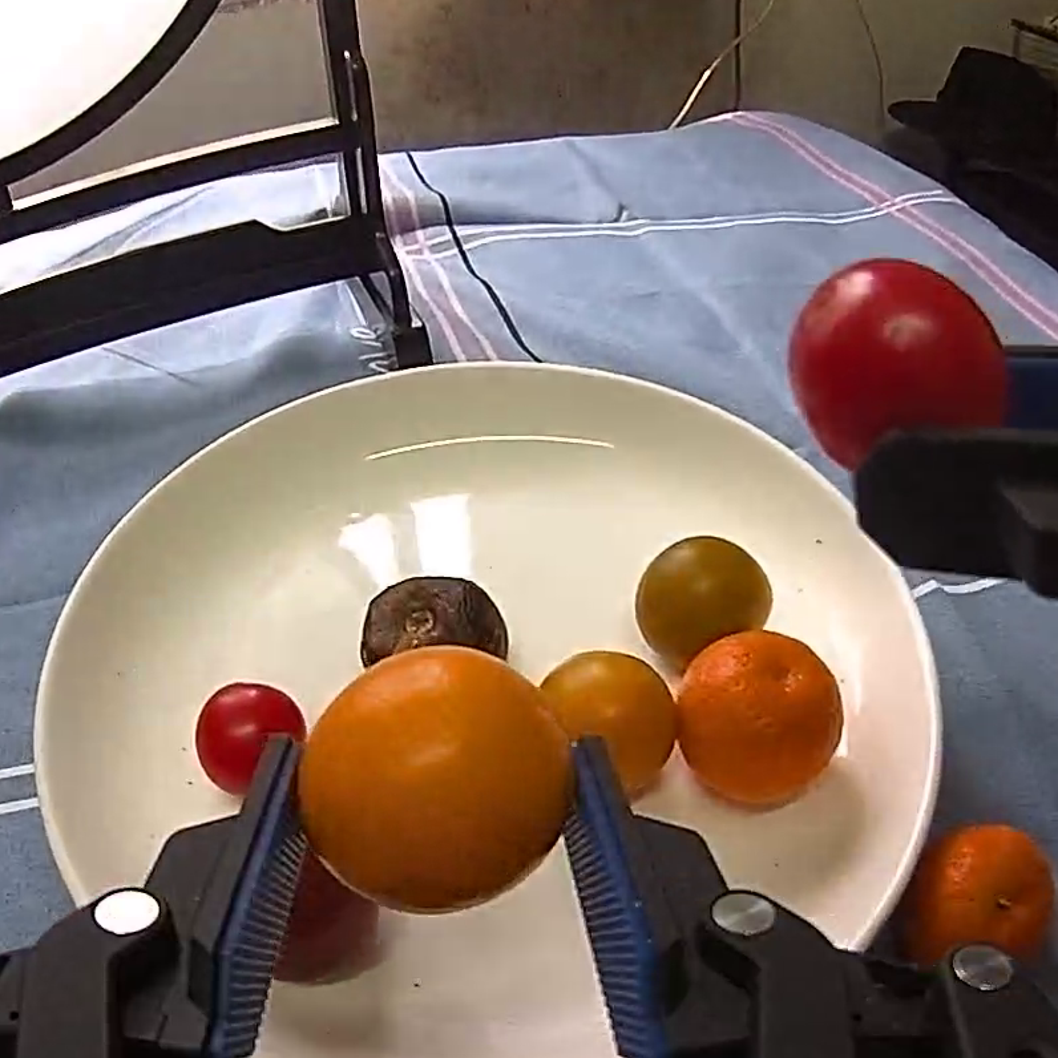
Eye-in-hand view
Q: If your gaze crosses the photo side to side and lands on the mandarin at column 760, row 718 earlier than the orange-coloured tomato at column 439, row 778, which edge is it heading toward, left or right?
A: left
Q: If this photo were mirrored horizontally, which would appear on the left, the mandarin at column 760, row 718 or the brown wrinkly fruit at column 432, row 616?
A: the mandarin
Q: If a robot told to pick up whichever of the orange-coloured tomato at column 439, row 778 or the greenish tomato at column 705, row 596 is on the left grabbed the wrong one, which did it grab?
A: the greenish tomato
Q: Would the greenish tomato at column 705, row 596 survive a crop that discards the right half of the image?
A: no
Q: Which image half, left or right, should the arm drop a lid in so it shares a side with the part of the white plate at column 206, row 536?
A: left
